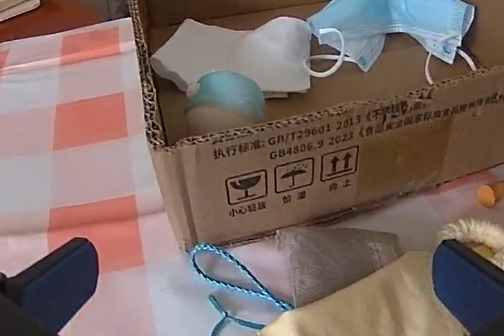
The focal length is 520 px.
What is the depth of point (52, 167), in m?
0.324
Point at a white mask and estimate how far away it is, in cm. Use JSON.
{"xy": [251, 59], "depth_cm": 37.1}
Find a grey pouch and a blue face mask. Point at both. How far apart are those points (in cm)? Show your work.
Grey pouch: at (330, 259), depth: about 23.1 cm
Blue face mask: at (393, 21), depth: about 40.9 cm
Difference across the image: about 16.3 cm
Depth difference = 40.9 - 23.1 = 17.8 cm
Distance = sqrt(difference across the image^2 + depth difference^2) = sqrt(16.3^2 + 17.8^2) = 24.1 cm
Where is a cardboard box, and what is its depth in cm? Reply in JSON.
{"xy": [410, 155], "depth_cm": 27.2}
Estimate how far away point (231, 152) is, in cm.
23.1
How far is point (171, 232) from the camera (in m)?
0.283
